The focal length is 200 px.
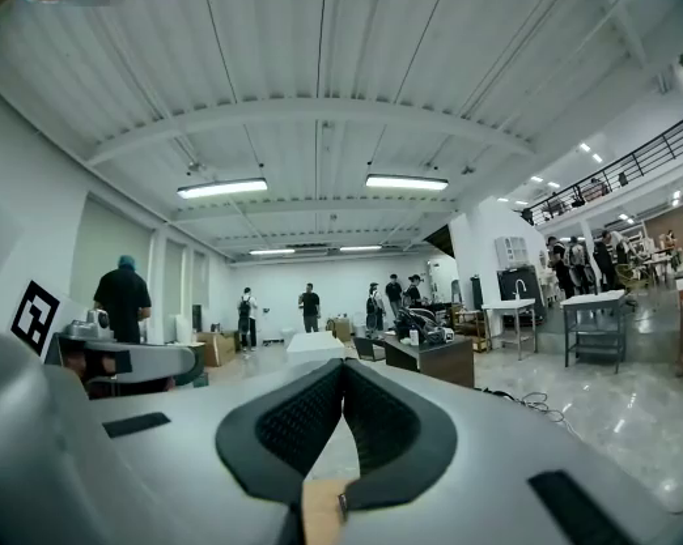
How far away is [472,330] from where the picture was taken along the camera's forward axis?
3215 mm

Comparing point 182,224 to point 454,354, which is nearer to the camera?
point 454,354

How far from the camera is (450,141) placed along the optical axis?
6.349ft

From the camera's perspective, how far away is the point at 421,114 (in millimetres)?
1476

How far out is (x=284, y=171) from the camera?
2368 millimetres

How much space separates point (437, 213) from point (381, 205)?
161.5 cm

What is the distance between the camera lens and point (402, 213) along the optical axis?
13.137ft

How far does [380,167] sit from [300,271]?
3.222 metres

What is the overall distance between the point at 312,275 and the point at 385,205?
2524mm

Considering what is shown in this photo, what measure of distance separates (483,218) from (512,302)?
64.13 inches

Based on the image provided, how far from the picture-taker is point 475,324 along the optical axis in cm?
314.0

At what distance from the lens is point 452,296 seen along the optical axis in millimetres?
4940

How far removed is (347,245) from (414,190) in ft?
7.245

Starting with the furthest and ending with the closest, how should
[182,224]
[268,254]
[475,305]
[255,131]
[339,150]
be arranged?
[268,254] > [475,305] > [182,224] > [339,150] > [255,131]

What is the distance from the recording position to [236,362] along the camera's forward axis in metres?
3.643

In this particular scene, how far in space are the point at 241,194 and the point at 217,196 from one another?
1.327 feet

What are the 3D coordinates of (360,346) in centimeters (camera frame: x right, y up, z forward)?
(23.5, -93.7, 239.4)

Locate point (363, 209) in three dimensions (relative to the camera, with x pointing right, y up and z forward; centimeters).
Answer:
(37.5, 109.1, 329.8)

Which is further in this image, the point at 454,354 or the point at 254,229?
the point at 254,229

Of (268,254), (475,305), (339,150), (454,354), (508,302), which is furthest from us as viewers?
(268,254)

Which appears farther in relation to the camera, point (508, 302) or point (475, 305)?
point (475, 305)

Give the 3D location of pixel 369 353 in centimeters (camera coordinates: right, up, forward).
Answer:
(34.2, -100.1, 233.0)

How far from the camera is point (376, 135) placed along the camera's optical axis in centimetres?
186.3
